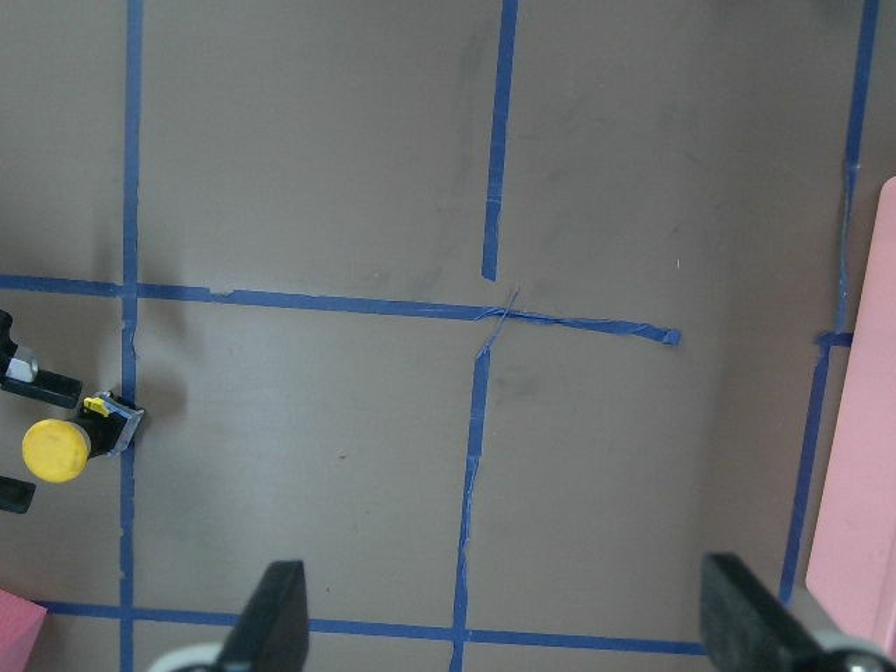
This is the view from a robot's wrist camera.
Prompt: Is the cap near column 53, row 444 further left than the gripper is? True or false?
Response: true

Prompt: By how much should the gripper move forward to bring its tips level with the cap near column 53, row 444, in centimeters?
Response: Still 21.3 cm.

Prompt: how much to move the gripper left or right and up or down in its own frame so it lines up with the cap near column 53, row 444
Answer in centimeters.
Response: The gripper should go 24.5 cm to the left and 2.7 cm down.

